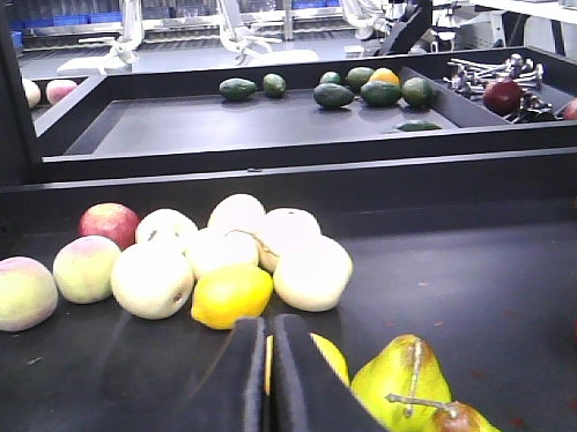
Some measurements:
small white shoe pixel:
not in view
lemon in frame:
yes
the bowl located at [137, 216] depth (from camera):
not in view
